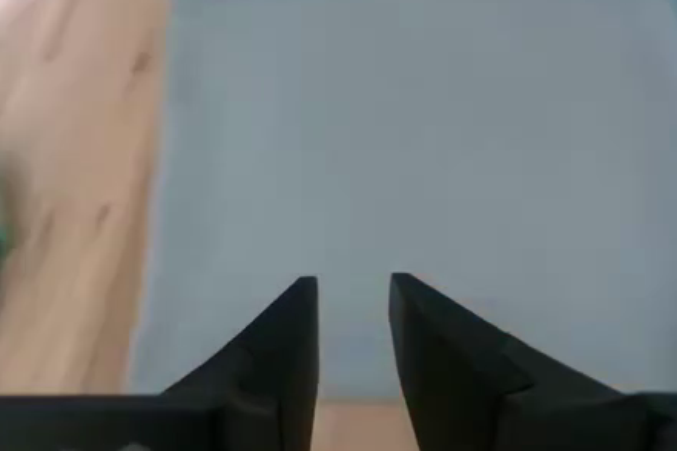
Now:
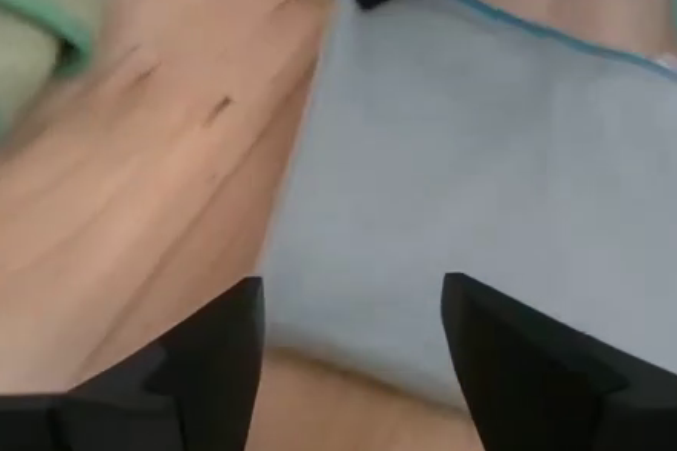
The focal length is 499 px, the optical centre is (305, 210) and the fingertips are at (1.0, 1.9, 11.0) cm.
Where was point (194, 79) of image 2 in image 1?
[80, 204]
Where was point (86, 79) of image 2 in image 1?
[15, 248]
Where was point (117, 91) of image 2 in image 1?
[35, 244]
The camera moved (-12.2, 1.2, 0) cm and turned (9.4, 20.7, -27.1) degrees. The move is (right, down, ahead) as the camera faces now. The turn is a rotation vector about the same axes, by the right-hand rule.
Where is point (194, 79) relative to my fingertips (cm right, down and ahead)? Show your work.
Same point in image 1: (80, 204)
Lens distortion: small
Without the rotation = (80, 204) rotated by (-9.4, -20.7, 27.1) degrees = (-165, 114)
Disparity in x = -165 − 194 = -359 px
Pixels from centre = -165 − 305 = -470 px
Depth = (focal length × move right − pixels from centre × move ahead) ÷ disparity = (499 × (-12.2) − (-470) × 0) ÷ (-359) = (-6087.8 − 0) ÷ (-359) = -6087.8 ÷ (-359) = 17.0 cm
Right of the camera = (x − centre x) × depth ÷ focal length = (194 − 305) × 17.0 ÷ 499 = -3.8 cm
Down from the camera = (y − centre y) × depth ÷ focal length = (79 − 210) × 17.0 ÷ 499 = -4.5 cm
From the fingertips = (right, down, depth) − fingertips = (-3.8, -4.5, 17.0) − (1.0, 1.9, 11.0) = (-4.8, -6.4, 6.0) cm
Between the fingers? no
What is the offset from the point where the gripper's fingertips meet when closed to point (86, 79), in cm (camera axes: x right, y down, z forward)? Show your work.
Same point in image 1: (15, 248)
Lens distortion: small
Without the rotation = (15, 248) rotated by (-9.4, -20.7, 27.1) degrees = (-302, 117)
Disparity in x = -302 − 86 = -388 px
Pixels from centre = -302 − 305 = -607 px
Depth = (focal length × move right − pixels from centre × move ahead) ÷ disparity = (499 × (-12.2) − (-607) × 0) ÷ (-388) = (-6087.8 − 0) ÷ (-388) = -6087.8 ÷ (-388) = 15.7 cm
Right of the camera = (x − centre x) × depth ÷ focal length = (86 − 305) × 15.7 ÷ 499 = -6.9 cm
Down from the camera = (y − centre y) × depth ÷ focal length = (79 − 210) × 15.7 ÷ 499 = -4.1 cm
From the fingertips = (right, down, depth) − fingertips = (-6.9, -4.1, 15.7) − (1.0, 1.9, 11.0) = (-7.9, -6.0, 4.7) cm
Between the fingers? no
